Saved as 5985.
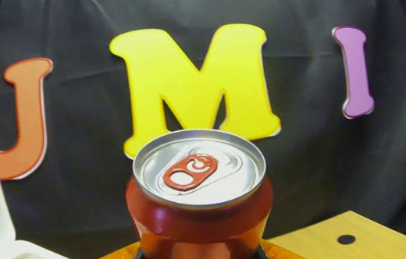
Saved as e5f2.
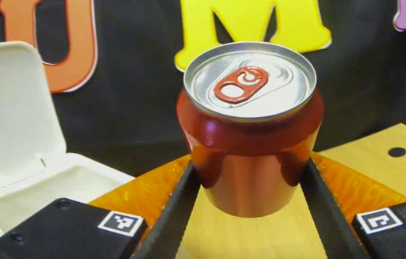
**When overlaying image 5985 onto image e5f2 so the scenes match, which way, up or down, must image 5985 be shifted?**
Up.

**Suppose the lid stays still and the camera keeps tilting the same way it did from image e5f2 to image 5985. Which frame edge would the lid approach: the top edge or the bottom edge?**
The bottom edge.

